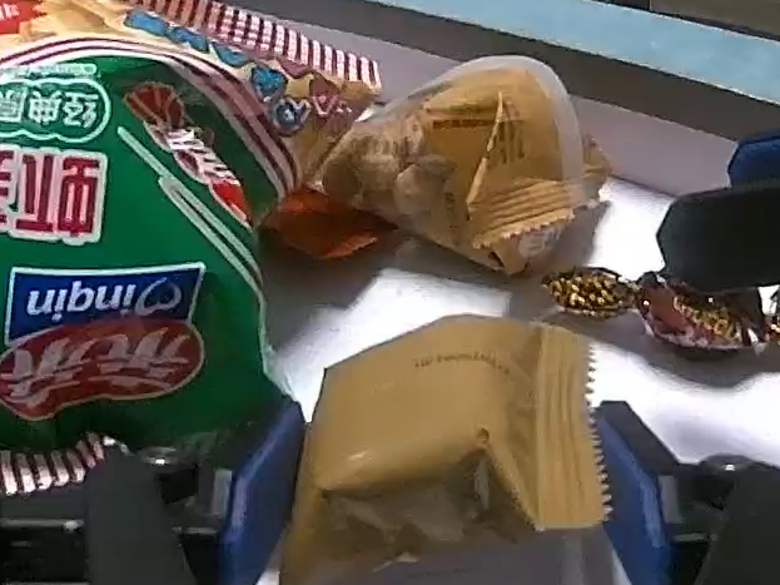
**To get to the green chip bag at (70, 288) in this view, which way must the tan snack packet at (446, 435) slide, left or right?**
left

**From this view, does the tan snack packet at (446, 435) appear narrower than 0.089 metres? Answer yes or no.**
yes

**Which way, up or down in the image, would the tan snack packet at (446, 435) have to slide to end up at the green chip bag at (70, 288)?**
up

